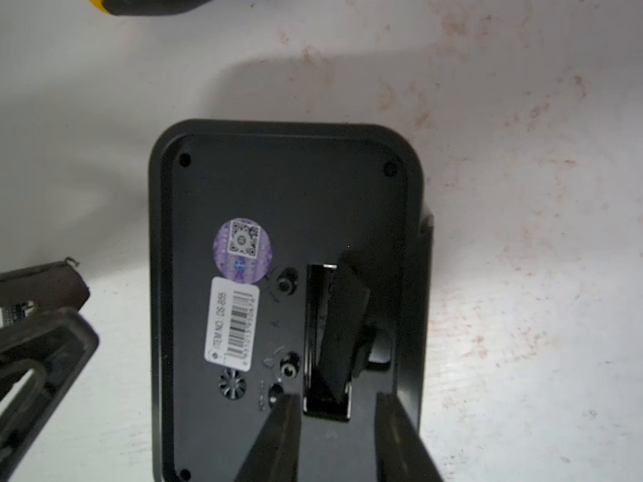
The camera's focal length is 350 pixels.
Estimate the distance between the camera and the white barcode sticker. Its depth is about 131 mm.
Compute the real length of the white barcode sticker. Around 31 mm long.
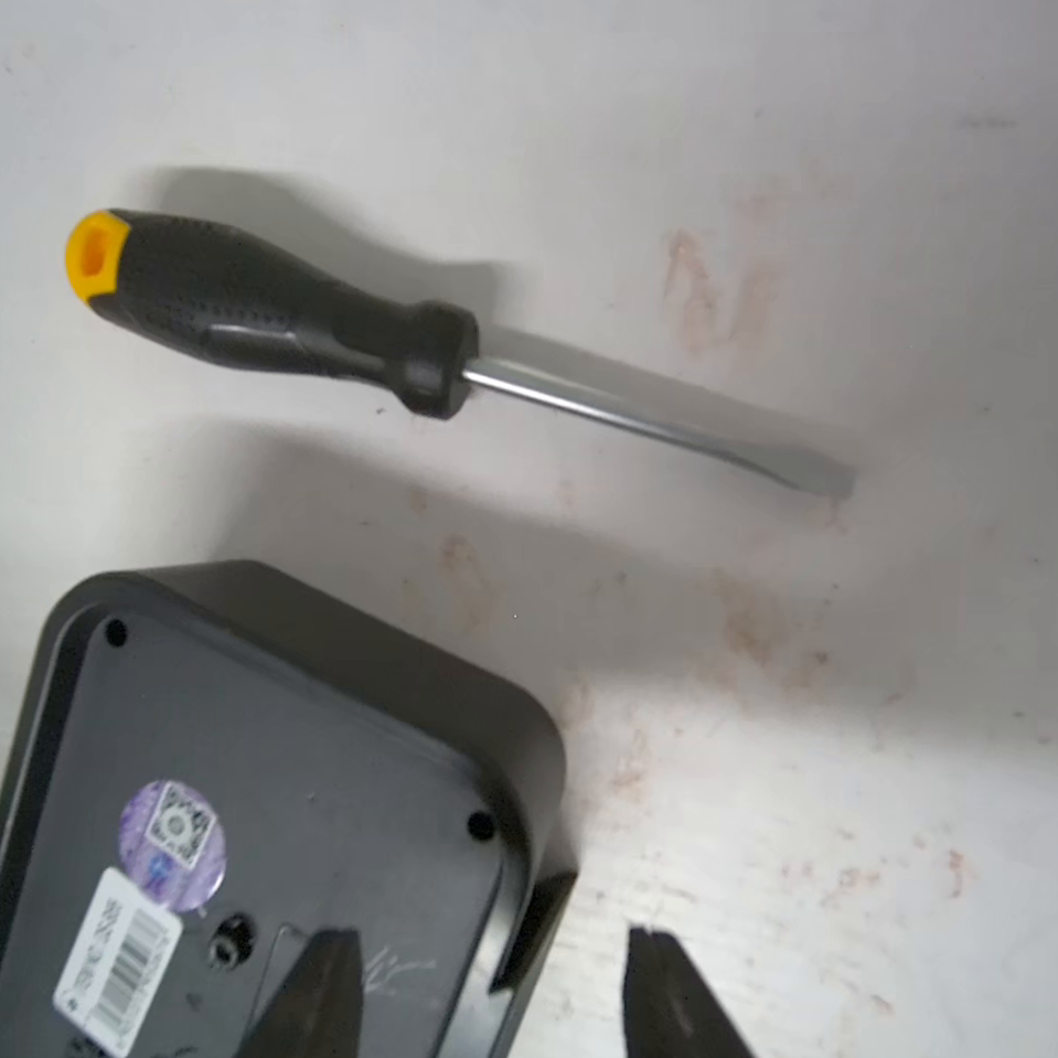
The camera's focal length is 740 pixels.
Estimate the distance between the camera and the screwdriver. Its depth is about 143 mm.
